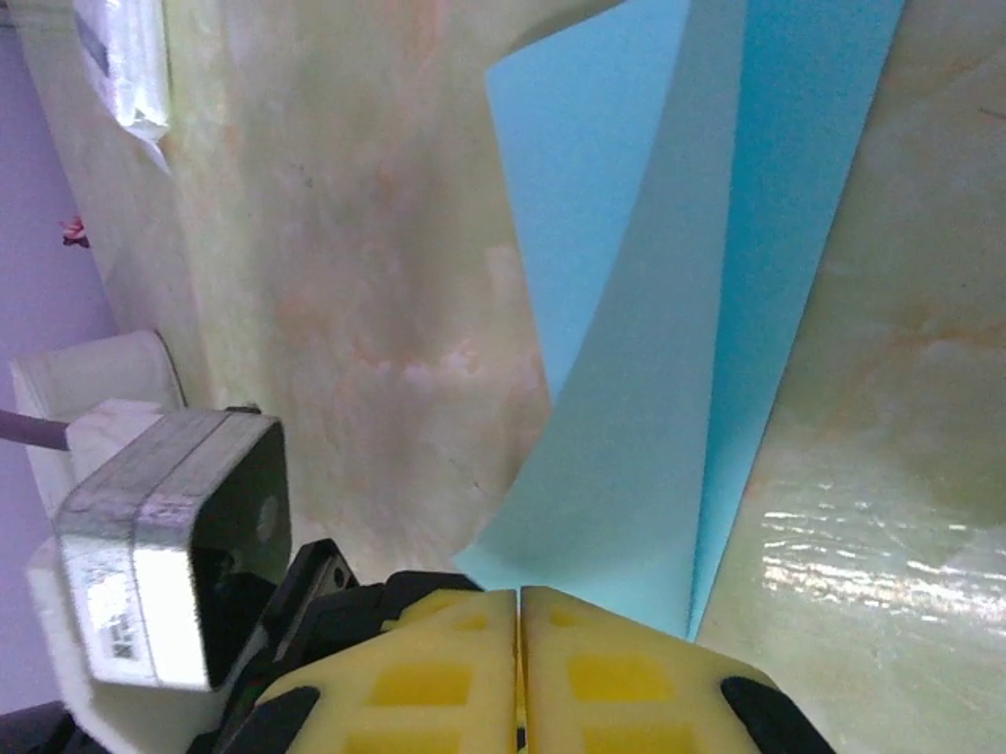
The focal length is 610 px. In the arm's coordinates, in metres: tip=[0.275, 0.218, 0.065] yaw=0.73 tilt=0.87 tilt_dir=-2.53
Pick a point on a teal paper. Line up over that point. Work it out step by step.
Teal paper: at (609, 478)
Where the gripper would land: (705, 501)
Gap right in the picture ≈ -0.021 m
Gap up in the picture ≈ -0.001 m
Picture right, in the arm's axes = (cos(yaw), sin(yaw)) = (cos(0.73), sin(0.73)) = (0.745, 0.667)
Picture up, in the arm's axes = (-sin(yaw), cos(yaw)) = (-0.667, 0.745)
Move = gap right × picture right + gap up × picture up = -0.021 × (0.745, 0.667) + (-0.001) × (-0.667, 0.745) = (-0.015, -0.015) m
Target = tip + move = (0.275, 0.218) + (-0.015, -0.015) = (0.260, 0.203) m
Distance to move = √((-0.015)² + (-0.015)²) = 0.021 m
Already lined up (within 0.02 m)? 0.021 ≥ 0.02, so no
